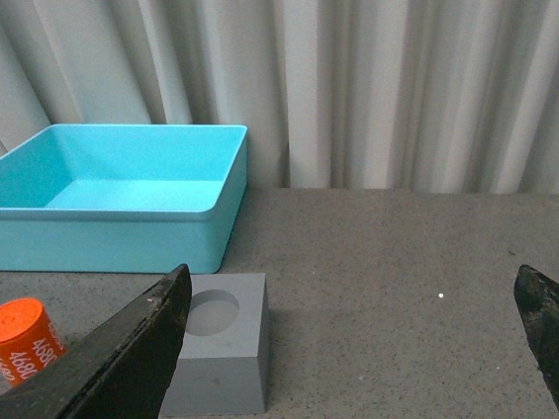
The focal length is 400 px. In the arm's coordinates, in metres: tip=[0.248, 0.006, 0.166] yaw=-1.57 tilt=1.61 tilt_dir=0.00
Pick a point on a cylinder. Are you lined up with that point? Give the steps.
Cylinder: pixel (29, 340)
Going straight down, the gripper lands: below the image
Offset right in the image ~ -0.236 m
Offset up in the image ~ 0.135 m
Image right, in the arm's axes = (cos(yaw), sin(yaw)) = (cos(-1.57), sin(-1.57)) = (0.001, -1.000)
Image up, in the arm's axes = (-sin(yaw), cos(yaw)) = (1.000, 0.001)
Move = offset right * image right + offset up * image up = -0.236 * (0.001, -1.000) + 0.135 * (1.000, 0.001) = (0.135, 0.236) m
Target = tip + move = (0.248, 0.006) + (0.135, 0.236) = (0.383, 0.242) m
Distance to move = sqrt(0.135**2 + 0.236**2) = 0.272 m
Lined up (within 0.02 m)? 0.272 >= 0.02, so no
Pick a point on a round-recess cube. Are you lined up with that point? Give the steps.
Round-recess cube: pixel (219, 340)
Going straight down, the gripper lands: below the image
Offset right in the image ~ -0.087 m
Offset up in the image ~ 0.135 m
Image right, in the arm's axes = (cos(yaw), sin(yaw)) = (cos(-1.57), sin(-1.57)) = (0.001, -1.000)
Image up, in the arm's axes = (-sin(yaw), cos(yaw)) = (1.000, 0.001)
Move = offset right * image right + offset up * image up = -0.087 * (0.001, -1.000) + 0.135 * (1.000, 0.001) = (0.135, 0.087) m
Target = tip + move = (0.248, 0.006) + (0.135, 0.087) = (0.383, 0.093) m
Distance to move = sqrt(0.135**2 + 0.087**2) = 0.161 m
Lined up (within 0.02 m)? 0.161 >= 0.02, so no
